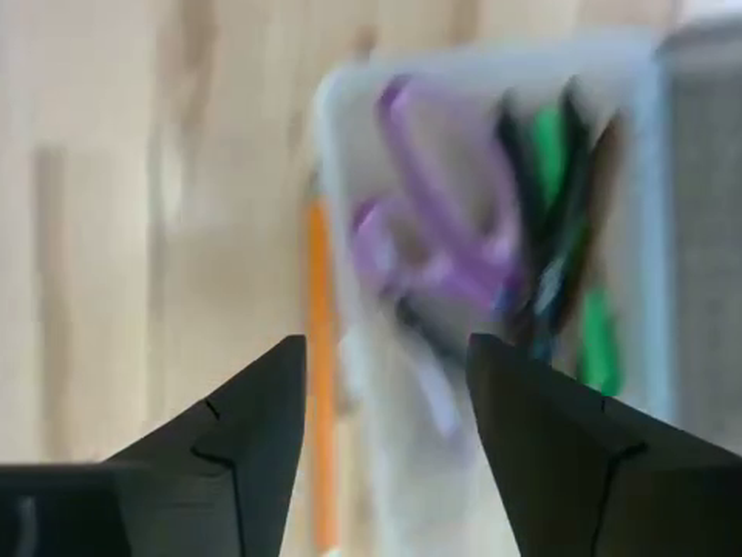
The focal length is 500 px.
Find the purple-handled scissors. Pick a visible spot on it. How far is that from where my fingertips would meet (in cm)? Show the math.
Where the fingertips would meet: at (401, 362), depth ~ 10.9 cm
Purple-handled scissors: at (469, 269), depth ~ 21.0 cm
Forward = object depth - fingertip depth = 21.0 - 10.9 = 10.1 cm
Right of the fingertips ~ 3.8 cm
Down from the fingertips ~ -2.1 cm
Distance = sqrt(forward**2 + right**2 + down**2) = sqrt(10.1**2 + 3.8**2 + (-2.1)**2) = 11.0 cm
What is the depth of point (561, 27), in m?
0.22
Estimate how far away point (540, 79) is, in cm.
22.1
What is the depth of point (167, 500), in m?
0.04
